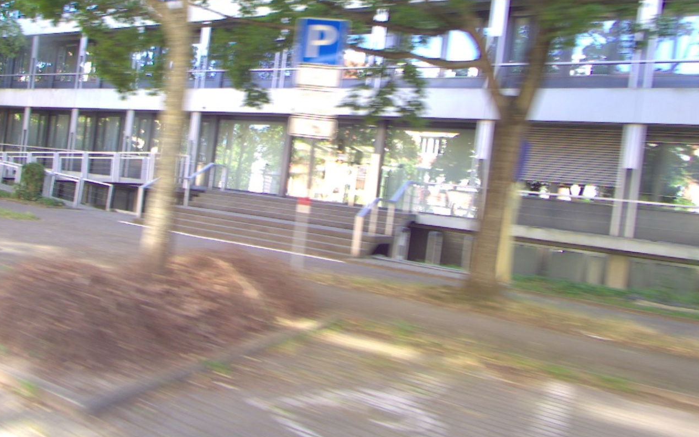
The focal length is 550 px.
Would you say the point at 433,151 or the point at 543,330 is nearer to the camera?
the point at 543,330

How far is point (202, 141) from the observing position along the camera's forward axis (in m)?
22.7

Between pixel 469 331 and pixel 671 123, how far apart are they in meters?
11.0

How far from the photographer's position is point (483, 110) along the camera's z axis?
16.8 metres

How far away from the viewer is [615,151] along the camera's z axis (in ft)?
54.2

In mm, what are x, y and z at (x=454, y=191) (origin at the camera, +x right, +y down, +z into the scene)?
(3447, -863, 18786)

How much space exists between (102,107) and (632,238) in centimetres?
2094

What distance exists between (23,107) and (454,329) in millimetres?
26950

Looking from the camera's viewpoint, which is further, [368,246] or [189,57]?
[368,246]

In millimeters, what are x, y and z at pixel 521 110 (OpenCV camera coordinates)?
(2514, -1536, 8439)

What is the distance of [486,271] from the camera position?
335 inches

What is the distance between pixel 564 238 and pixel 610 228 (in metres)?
1.75

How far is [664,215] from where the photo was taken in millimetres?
16035

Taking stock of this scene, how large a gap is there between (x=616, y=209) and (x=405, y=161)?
22.3 feet

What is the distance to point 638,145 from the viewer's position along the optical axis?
15.2m

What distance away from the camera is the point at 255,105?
11845 millimetres

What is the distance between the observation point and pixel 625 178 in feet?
53.4

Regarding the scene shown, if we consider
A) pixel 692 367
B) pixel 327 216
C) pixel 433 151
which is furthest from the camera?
pixel 433 151

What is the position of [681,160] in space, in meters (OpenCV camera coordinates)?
(8.87, -1.50, 15.99)

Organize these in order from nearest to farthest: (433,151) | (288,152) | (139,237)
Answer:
1. (139,237)
2. (433,151)
3. (288,152)

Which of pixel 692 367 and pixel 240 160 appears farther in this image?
pixel 240 160

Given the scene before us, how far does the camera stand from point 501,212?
336 inches

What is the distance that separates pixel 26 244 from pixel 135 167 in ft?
50.9
